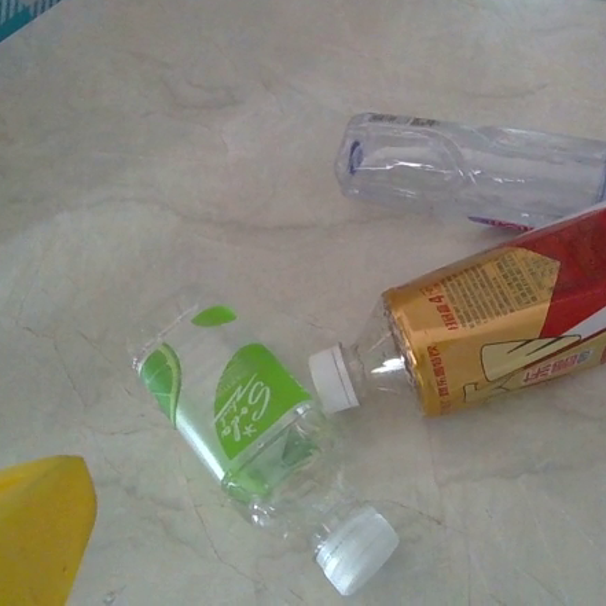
If this photo were cut into a left photo and a right photo, which one, right or left, would the red-and-orange-labelled bottle at x=544, y=311 mostly be missing from? Format: JSON Answer: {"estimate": "left"}
Which side of the green-labelled bottle at x=242, y=421 needs a block so the red-and-orange-labelled bottle at x=544, y=311 can't slide sideways into it, right or left, from the camera's view? Format: JSON Answer: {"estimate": "right"}
